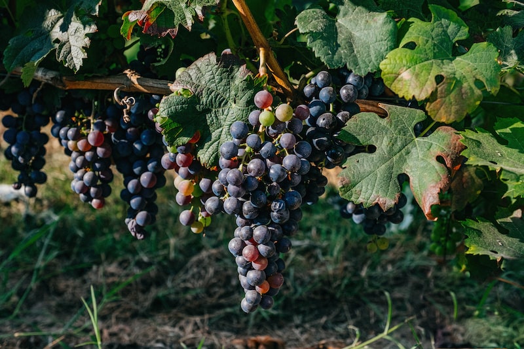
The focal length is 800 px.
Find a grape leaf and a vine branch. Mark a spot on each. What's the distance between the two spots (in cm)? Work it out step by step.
Grape leaf: at (397, 159), depth ≈ 73.1 cm
Vine branch: at (137, 86), depth ≈ 80.0 cm
Offset across the image ≈ 26.0 cm
Depth offset = 80.0 - 73.1 = 6.9 cm
Straight-line distance = √(offset across the image² + depth offset²) = √(26.0² + 6.9²) = 26.9 cm
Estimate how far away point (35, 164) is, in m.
0.914
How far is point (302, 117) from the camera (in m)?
0.729
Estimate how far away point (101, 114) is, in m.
0.849
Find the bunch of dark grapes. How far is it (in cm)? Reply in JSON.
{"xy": [263, 193], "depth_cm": 71.3}
